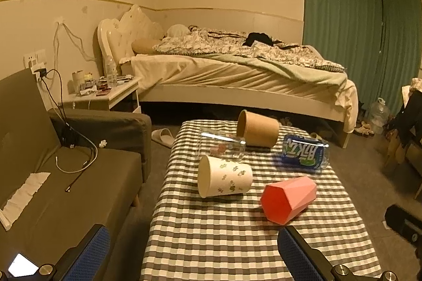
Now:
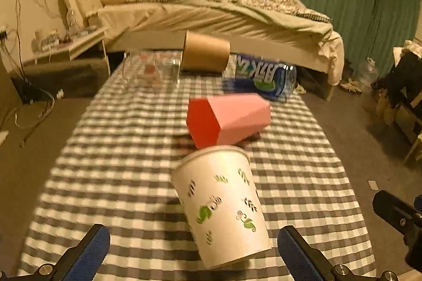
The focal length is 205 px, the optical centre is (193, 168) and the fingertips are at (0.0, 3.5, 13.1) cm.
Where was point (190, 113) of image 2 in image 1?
[266, 196]
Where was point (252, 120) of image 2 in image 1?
[308, 199]
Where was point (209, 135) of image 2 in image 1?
[281, 213]
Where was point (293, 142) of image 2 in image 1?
[329, 209]
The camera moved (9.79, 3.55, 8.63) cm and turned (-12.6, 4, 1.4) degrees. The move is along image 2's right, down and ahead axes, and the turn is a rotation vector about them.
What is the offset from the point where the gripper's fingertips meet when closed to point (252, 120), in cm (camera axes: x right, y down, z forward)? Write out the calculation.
In image 1: (308, 199)
Lens distortion: too large to triangulate
Depth ≈ 22.6 cm
Right of the camera ≈ 6.9 cm
Down from the camera ≈ -5.6 cm
From the fingertips = (right, down, depth) − fingertips = (6.9, -5.6, 22.6) − (0.0, 3.5, 13.1) = (6.9, -9.1, 9.5) cm
Between the fingers? no
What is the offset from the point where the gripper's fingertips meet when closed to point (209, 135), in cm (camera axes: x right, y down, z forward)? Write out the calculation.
In image 1: (281, 213)
Lens distortion: too large to triangulate
Depth ≈ 21.7 cm
Right of the camera ≈ 1.8 cm
Down from the camera ≈ -3.6 cm
From the fingertips = (right, down, depth) − fingertips = (1.8, -3.6, 21.7) − (0.0, 3.5, 13.1) = (1.8, -7.1, 8.6) cm
Between the fingers? no
